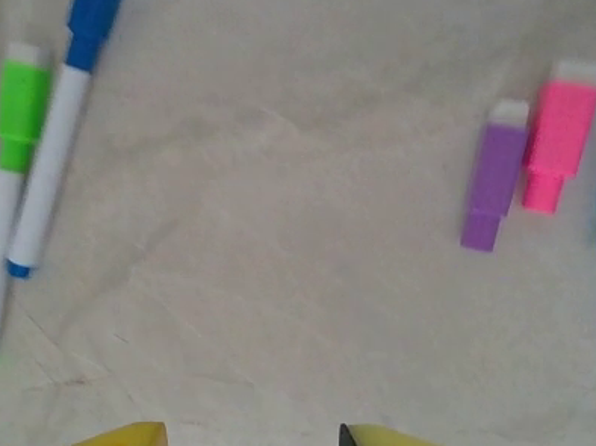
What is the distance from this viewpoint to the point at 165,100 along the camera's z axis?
18.8 cm

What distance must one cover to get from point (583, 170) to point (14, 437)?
0.209 metres

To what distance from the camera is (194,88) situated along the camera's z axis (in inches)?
7.32

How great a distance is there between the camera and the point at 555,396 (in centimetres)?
18.2

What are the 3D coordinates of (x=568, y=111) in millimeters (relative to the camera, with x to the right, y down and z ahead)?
(71, -30, 164)

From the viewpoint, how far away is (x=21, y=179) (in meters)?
0.191

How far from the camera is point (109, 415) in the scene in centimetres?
20.2

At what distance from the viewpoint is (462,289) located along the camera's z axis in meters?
0.182

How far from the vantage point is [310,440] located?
0.194 meters

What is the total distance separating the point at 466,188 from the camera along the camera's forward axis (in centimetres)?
17.9

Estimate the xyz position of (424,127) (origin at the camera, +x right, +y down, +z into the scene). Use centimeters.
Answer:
(3.7, -2.8, 17.9)

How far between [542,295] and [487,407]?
38mm

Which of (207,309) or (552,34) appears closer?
(552,34)

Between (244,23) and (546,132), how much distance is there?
9.2 cm

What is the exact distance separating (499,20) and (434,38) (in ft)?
0.059

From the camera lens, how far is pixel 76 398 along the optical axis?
0.203m

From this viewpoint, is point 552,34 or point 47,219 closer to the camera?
point 552,34

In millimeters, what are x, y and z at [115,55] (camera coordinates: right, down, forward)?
(-59, -54, 188)

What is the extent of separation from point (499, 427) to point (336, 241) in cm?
7.5

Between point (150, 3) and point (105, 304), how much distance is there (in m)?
0.100
